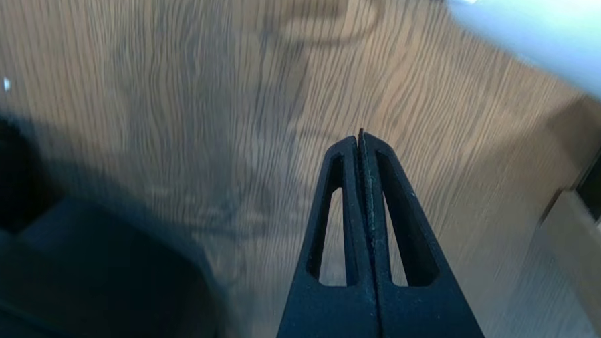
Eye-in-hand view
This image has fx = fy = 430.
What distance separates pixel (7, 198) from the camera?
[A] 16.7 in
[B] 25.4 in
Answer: A
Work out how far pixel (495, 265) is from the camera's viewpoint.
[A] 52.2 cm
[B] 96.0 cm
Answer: A
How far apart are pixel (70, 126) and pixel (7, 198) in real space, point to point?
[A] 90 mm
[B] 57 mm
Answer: A
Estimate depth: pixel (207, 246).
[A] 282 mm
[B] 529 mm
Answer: B
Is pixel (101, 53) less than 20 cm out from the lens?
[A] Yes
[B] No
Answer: B
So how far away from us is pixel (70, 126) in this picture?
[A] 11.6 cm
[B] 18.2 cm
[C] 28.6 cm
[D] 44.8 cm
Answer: D
